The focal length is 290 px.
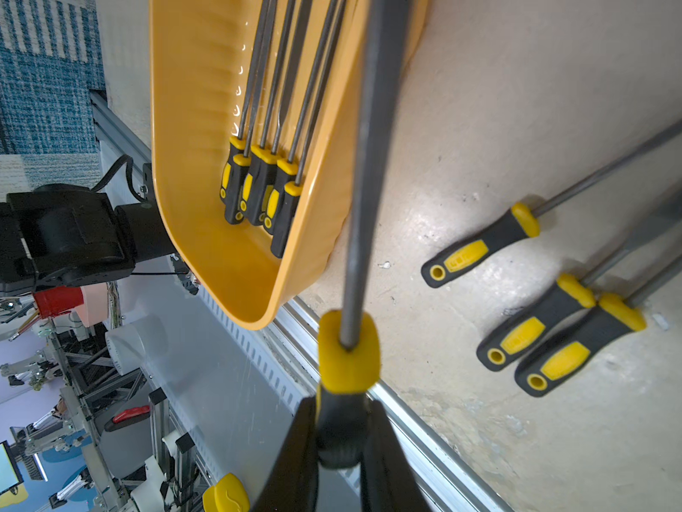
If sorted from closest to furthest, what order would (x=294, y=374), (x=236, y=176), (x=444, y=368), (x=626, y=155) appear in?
1. (x=626, y=155)
2. (x=444, y=368)
3. (x=236, y=176)
4. (x=294, y=374)

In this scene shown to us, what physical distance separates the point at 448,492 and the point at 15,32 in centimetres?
71.5

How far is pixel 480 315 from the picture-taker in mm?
166

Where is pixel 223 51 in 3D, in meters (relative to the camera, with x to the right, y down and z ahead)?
(-0.090, -0.145, 0.219)

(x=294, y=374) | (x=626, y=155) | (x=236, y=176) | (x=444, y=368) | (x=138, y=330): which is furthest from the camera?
(x=138, y=330)

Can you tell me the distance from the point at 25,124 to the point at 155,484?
835mm

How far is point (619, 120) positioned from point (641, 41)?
0.025 m

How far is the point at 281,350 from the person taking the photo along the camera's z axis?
0.993ft

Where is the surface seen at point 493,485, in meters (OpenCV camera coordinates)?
(0.100, 0.141, 0.191)

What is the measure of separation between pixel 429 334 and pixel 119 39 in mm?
486

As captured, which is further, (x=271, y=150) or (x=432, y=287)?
(x=271, y=150)

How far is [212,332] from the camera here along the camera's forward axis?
0.406 m

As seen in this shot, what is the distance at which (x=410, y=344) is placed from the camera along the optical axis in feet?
0.666

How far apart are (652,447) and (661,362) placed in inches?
1.61

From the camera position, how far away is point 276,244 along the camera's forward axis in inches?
9.38

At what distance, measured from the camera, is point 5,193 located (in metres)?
0.476

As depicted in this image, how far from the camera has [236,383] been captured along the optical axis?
15.56 inches

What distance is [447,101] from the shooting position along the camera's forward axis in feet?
0.487

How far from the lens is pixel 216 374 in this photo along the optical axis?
43.4cm

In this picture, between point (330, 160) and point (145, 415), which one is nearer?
point (330, 160)

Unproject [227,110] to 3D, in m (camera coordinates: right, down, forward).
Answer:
(-0.097, -0.115, 0.244)

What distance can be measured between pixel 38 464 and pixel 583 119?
3.873 meters
